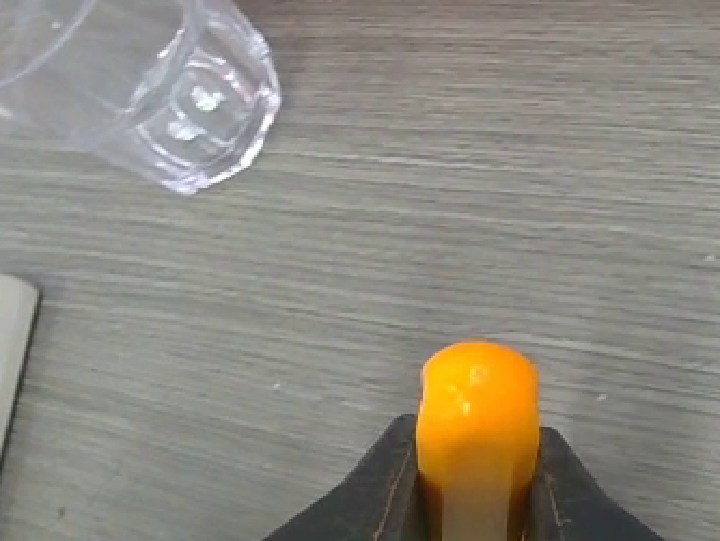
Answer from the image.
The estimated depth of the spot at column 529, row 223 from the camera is 252 mm.
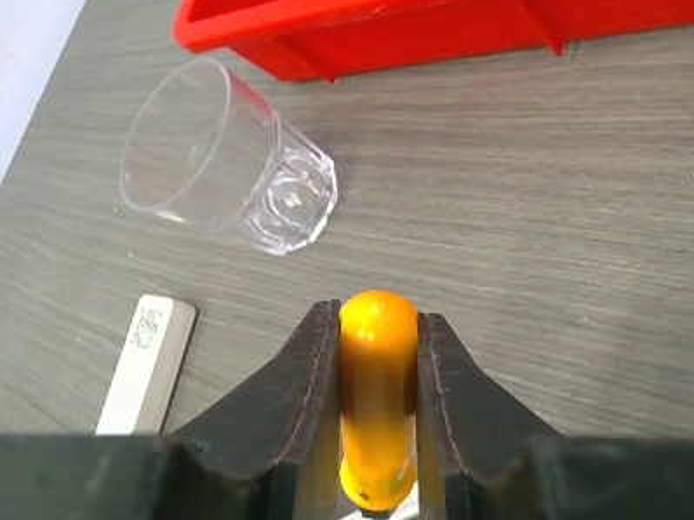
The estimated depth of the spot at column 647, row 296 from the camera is 250 mm.
